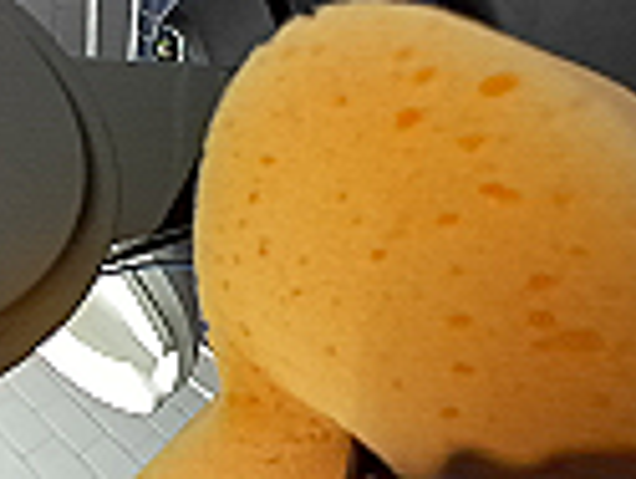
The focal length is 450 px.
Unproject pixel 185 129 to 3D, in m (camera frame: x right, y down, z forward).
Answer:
(-0.062, -0.051, 0.209)

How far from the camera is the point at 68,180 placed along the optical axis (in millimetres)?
131

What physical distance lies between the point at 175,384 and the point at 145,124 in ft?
1.917

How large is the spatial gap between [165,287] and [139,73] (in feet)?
1.583

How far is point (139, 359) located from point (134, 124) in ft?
2.019

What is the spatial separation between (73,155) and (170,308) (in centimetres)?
54.3

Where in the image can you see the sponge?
(455, 242)

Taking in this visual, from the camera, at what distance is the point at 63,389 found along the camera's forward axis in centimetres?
113.0

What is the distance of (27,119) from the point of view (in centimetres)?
13.3

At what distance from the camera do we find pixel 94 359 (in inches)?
31.45

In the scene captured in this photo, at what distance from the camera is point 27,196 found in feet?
0.443

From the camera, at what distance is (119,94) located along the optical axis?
193 millimetres

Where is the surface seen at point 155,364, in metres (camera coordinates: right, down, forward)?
(-0.253, 0.194, 0.691)

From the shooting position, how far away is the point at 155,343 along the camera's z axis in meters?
0.657

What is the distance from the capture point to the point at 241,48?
22.53 inches
